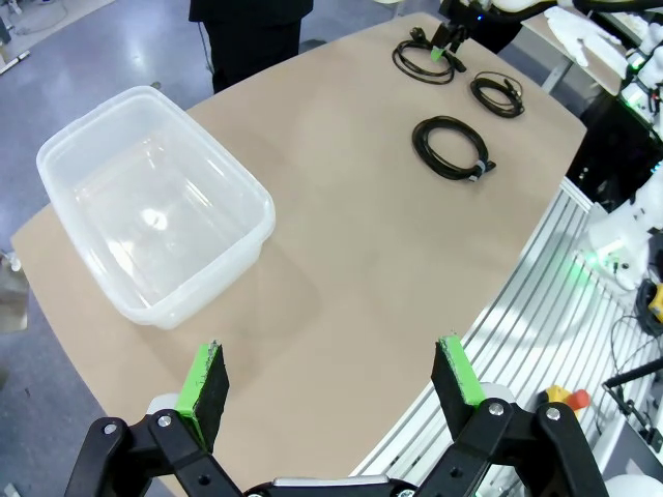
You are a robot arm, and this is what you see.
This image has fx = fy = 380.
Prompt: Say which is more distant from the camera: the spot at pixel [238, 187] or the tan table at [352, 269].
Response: the tan table at [352, 269]

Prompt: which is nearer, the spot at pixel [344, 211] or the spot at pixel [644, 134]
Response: the spot at pixel [344, 211]

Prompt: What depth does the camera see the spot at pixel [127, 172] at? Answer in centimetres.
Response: 52.7 centimeters

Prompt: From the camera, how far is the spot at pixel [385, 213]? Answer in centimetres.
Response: 57.5 centimeters

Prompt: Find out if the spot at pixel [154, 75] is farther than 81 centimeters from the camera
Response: yes

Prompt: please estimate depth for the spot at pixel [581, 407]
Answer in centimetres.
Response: 51.8 centimeters

